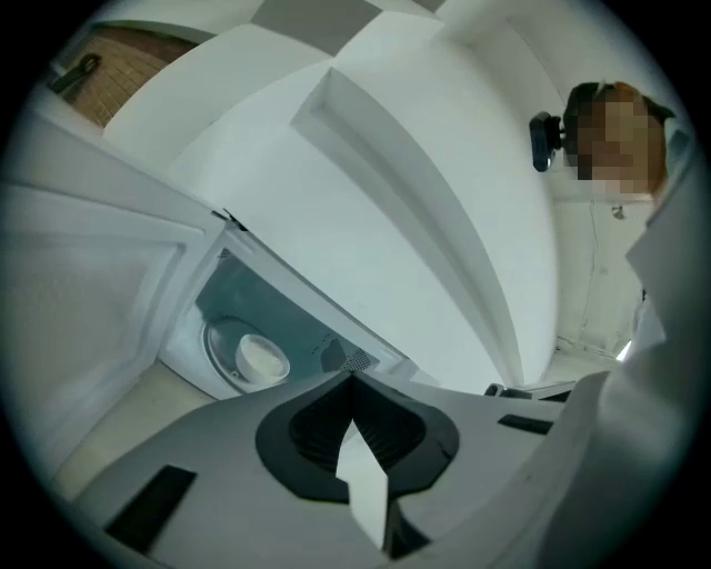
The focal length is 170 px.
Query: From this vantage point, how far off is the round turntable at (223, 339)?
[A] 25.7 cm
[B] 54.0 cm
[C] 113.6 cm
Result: [A]
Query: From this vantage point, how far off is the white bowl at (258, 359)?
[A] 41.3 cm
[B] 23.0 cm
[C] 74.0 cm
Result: [B]
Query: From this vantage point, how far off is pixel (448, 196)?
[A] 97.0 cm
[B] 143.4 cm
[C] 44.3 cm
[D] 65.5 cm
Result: [C]
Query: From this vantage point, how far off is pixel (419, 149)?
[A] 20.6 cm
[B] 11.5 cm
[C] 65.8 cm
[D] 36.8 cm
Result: [D]
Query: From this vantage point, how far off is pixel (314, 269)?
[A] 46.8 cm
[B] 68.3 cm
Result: [A]
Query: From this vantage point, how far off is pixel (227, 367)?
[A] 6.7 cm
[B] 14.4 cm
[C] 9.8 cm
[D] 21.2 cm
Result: [D]
